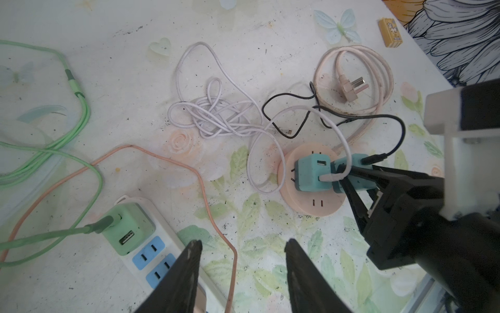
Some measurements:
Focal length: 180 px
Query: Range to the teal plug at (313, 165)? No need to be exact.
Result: roughly 22 cm
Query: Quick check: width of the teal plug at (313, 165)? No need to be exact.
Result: roughly 5 cm
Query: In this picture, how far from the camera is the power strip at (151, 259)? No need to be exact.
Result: roughly 20 cm
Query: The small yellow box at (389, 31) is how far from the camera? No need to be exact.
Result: roughly 38 cm
